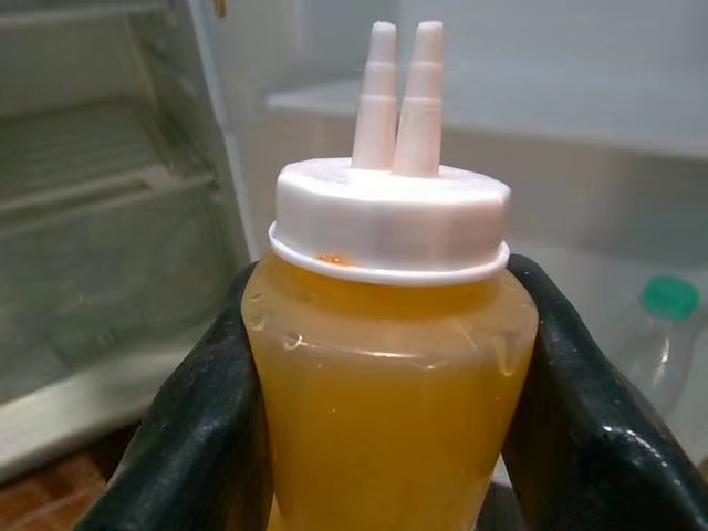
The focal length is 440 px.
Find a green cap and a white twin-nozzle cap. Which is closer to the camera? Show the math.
Green cap: at (669, 298), depth ~ 28.7 cm
White twin-nozzle cap: at (379, 216), depth ~ 5.6 cm
Compare the depths: 5.6 < 28.7
Closer: white twin-nozzle cap
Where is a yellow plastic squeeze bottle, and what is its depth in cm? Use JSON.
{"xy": [389, 321], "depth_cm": 5.8}
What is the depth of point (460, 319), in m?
0.060
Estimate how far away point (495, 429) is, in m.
0.065
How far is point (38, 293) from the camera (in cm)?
50.5
